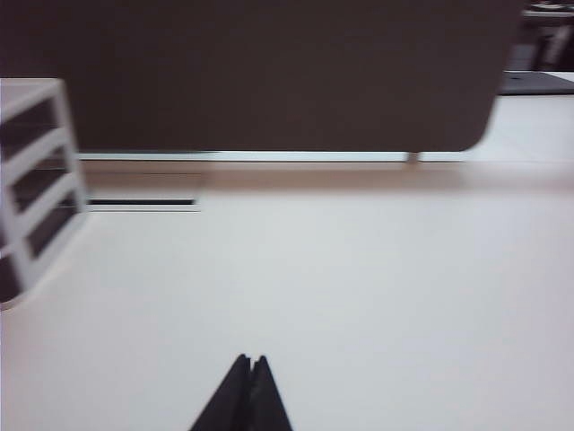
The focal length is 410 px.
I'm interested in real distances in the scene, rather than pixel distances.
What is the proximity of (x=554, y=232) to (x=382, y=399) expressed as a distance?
0.327 meters

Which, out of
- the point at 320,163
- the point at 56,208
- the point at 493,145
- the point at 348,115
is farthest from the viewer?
the point at 493,145

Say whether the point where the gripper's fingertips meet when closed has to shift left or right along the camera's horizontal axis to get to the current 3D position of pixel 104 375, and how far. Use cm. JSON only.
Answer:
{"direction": "left", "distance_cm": 12.7}

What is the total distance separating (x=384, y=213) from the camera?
50.8 centimetres

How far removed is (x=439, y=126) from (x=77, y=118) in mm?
516

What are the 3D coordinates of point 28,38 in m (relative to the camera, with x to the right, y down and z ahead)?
(-0.331, -0.221, 0.511)

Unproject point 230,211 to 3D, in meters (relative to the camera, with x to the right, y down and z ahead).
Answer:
(-0.076, -0.003, 0.506)

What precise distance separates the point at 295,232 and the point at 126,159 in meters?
0.333

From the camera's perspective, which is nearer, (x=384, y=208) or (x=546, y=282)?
(x=546, y=282)

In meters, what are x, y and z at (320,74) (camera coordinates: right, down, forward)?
(0.038, -0.188, 0.550)

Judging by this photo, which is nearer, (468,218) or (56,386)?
(56,386)

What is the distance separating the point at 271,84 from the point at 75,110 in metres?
0.273

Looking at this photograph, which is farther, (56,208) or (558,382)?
(56,208)

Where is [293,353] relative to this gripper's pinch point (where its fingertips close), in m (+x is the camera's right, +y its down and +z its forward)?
(0.010, 0.071, 0.222)

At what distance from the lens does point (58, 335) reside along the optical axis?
330mm

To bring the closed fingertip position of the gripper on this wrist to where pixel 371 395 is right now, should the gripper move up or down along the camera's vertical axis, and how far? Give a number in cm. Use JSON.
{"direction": "down", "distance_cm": 9.0}

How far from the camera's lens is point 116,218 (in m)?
0.487

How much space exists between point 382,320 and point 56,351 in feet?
0.860

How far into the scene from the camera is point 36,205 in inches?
15.02

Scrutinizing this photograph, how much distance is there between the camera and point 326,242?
17.73 inches

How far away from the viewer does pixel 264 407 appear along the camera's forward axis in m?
0.081

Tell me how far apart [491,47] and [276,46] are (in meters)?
0.281

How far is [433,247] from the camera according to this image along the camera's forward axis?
447 millimetres

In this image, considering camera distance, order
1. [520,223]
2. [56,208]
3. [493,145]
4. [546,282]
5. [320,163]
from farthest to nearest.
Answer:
[493,145] > [320,163] > [520,223] > [56,208] > [546,282]

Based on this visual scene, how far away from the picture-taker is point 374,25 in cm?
51.7

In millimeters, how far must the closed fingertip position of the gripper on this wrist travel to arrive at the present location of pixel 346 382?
223

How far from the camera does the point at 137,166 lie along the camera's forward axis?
0.618 meters
